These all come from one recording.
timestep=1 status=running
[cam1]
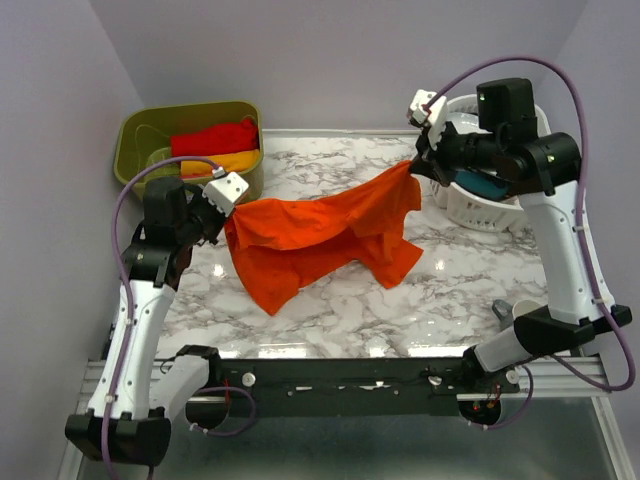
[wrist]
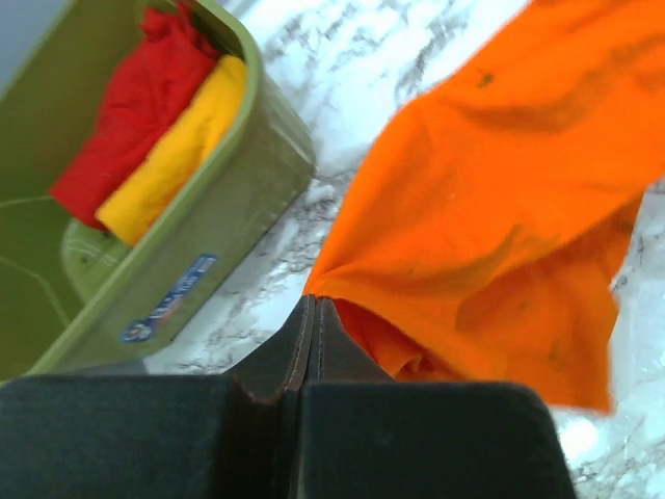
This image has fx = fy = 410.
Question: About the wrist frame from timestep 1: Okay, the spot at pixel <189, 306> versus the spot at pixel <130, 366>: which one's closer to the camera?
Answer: That's the spot at pixel <189, 306>.

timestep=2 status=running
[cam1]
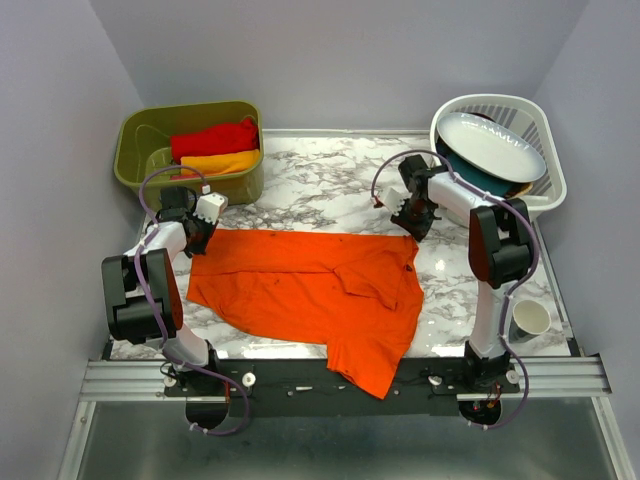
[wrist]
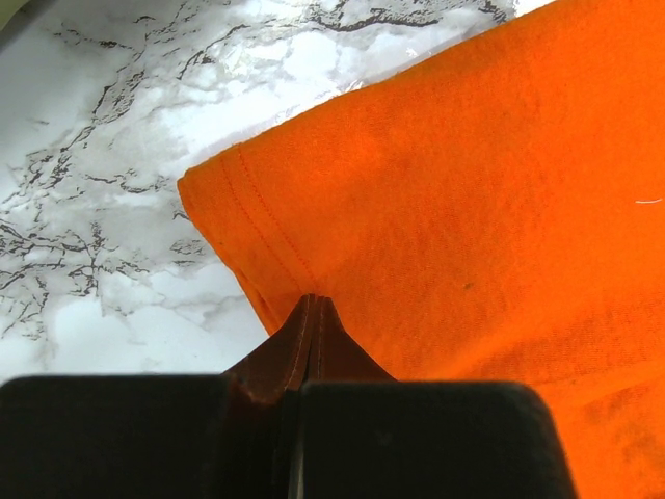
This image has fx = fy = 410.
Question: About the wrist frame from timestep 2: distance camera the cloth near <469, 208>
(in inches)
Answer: Roughly 5.5 inches from the viewpoint.

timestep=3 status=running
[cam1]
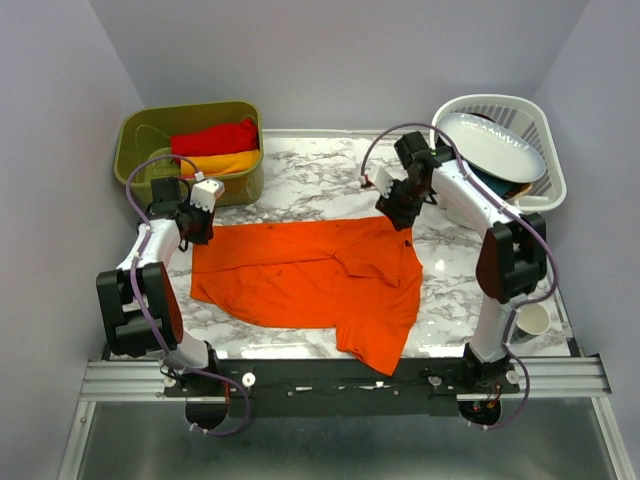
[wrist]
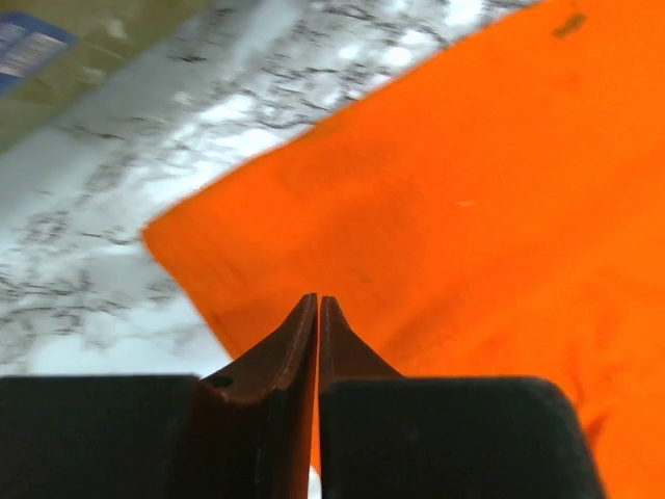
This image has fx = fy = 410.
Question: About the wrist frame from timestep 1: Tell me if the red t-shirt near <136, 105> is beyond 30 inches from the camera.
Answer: no

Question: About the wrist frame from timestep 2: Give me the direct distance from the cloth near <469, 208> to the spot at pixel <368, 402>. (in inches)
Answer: Close to 4.7 inches.

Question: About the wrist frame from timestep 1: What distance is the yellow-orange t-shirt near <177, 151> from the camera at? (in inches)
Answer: Approximately 16.2 inches.

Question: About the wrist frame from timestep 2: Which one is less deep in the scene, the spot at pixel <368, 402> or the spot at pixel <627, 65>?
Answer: That's the spot at pixel <368, 402>.

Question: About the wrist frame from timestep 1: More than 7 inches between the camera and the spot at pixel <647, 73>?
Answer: yes

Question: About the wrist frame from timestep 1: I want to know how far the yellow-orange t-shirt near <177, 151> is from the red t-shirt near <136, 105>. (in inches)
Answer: roughly 3.9 inches

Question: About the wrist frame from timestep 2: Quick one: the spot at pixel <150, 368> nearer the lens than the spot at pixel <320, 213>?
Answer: no

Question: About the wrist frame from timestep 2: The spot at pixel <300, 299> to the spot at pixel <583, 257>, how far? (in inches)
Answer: About 3.9 inches apart.

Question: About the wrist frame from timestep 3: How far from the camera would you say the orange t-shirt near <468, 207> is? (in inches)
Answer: Approximately 7.7 inches.

